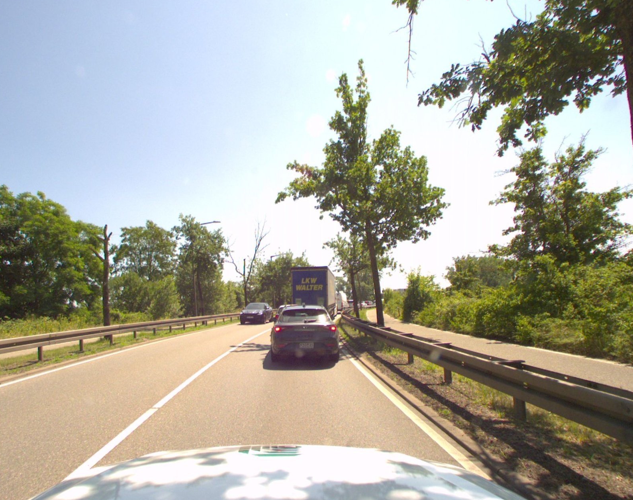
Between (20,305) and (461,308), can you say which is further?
(20,305)

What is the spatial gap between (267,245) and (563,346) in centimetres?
3155

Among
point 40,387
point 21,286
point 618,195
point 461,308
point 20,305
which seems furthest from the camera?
point 20,305

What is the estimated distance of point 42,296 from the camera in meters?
25.3

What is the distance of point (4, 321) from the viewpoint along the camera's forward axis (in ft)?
80.4

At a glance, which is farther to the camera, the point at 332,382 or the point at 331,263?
the point at 331,263

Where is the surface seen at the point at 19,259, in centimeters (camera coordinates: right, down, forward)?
(-2219, 54, 2624)

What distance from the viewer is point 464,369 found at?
509 centimetres

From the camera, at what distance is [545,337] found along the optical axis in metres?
10.2

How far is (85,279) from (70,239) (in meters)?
3.49

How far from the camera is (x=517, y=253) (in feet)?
47.1

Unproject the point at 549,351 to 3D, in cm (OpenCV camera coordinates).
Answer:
(517, 231, 929)

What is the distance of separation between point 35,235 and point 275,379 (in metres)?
27.7

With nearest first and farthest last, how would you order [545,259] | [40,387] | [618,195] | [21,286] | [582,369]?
1. [40,387]
2. [582,369]
3. [545,259]
4. [618,195]
5. [21,286]

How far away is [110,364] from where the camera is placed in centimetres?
901

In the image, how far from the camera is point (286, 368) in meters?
8.42

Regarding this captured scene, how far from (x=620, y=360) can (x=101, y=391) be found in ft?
30.8

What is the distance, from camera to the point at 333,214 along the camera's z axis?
16308 mm

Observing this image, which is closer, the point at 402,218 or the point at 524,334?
the point at 524,334

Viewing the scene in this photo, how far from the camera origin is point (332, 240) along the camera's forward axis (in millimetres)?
24528

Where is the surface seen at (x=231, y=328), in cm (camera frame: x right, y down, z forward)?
(-537, 483, 2327)

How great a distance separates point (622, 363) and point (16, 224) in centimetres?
3518

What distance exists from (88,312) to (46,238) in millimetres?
7380
